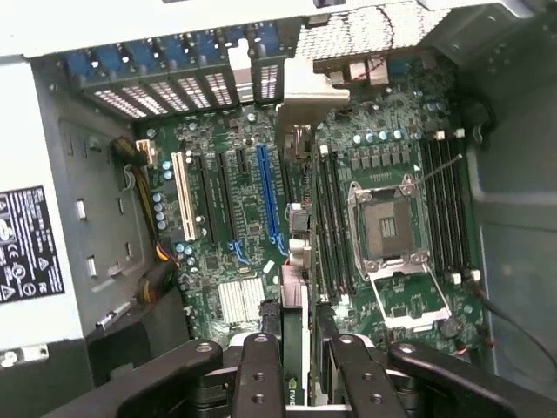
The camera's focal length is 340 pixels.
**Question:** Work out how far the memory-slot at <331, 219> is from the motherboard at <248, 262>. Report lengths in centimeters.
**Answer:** about 9.2 centimetres

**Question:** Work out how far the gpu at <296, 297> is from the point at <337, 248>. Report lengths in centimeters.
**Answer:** about 20.6 centimetres

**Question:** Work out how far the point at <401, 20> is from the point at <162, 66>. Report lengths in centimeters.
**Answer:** about 17.4 centimetres

